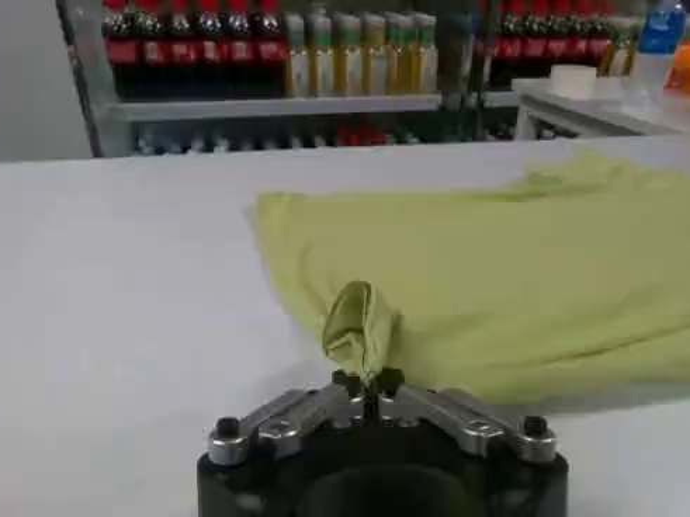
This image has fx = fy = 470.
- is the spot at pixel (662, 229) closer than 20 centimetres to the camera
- no
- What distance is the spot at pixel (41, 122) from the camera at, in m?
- 1.672 metres
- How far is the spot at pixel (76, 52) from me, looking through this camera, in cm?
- 101.3 centimetres
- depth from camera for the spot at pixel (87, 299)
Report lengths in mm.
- 278 millimetres
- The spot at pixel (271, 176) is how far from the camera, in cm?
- 45.7 centimetres
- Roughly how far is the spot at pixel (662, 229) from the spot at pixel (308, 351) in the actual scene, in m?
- 0.307 metres
